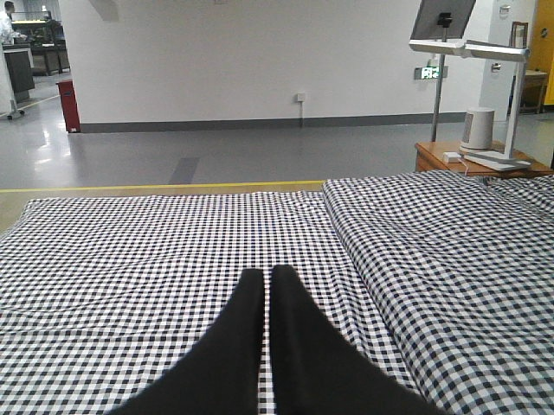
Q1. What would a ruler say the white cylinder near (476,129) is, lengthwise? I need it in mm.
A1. 173 mm

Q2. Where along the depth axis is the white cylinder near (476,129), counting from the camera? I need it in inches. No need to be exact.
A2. 72 in

